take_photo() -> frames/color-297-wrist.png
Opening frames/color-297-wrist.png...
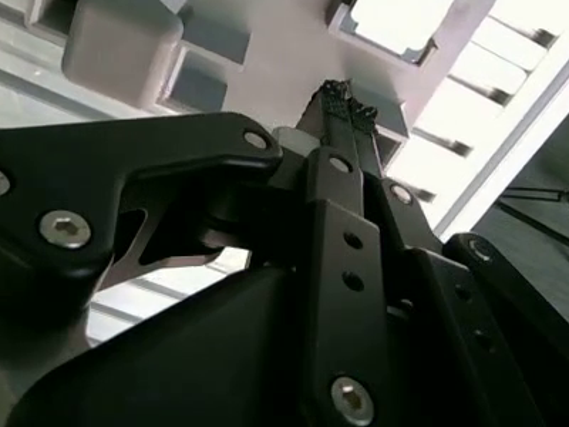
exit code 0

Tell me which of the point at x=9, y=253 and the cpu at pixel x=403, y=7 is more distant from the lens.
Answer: The cpu at pixel x=403, y=7 is further away.
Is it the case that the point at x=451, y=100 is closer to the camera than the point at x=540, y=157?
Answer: Yes
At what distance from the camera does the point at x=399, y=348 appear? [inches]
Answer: The camera is 3.5 inches from the point at x=399, y=348.
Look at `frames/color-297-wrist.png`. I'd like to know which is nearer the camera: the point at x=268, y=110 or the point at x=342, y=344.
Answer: The point at x=342, y=344 is closest.
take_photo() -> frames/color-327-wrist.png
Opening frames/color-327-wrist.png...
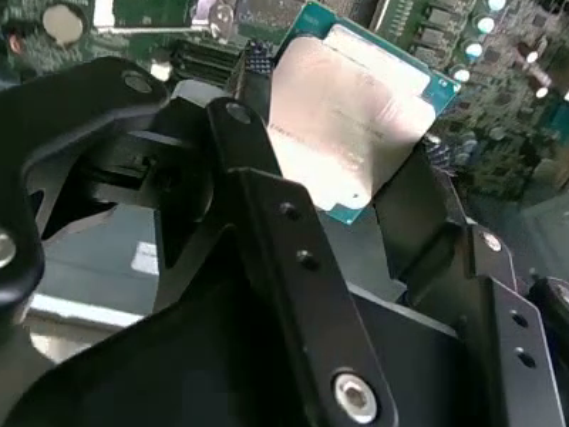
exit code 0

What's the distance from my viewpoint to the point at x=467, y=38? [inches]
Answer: I'd say 11.0 inches.
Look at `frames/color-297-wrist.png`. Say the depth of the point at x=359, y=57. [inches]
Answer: I'd say 12.0 inches.
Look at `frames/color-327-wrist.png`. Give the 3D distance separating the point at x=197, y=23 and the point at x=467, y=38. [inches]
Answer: 5.4 inches
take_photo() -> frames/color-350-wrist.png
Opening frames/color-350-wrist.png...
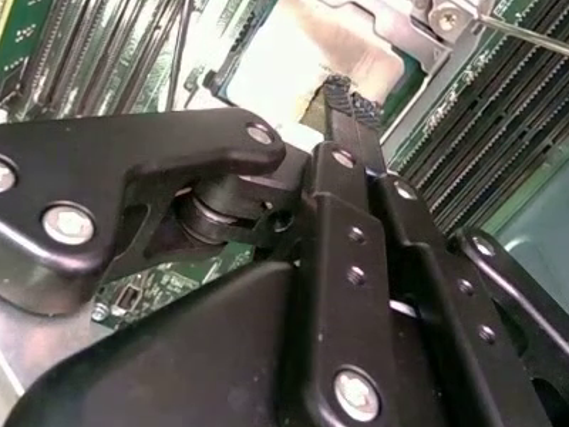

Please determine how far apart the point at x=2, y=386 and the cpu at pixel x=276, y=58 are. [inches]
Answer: About 4.7 inches apart.
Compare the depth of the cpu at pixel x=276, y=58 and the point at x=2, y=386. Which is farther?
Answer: The cpu at pixel x=276, y=58, I'd say.
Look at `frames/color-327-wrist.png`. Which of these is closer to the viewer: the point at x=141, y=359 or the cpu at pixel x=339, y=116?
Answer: Closer: the point at x=141, y=359
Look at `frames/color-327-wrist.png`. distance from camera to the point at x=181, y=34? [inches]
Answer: It's roughly 11.3 inches from the lens.
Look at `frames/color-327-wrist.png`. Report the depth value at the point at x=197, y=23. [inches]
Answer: About 10.8 inches from the camera.
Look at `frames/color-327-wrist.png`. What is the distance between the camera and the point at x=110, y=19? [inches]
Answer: Maybe 9.4 inches.
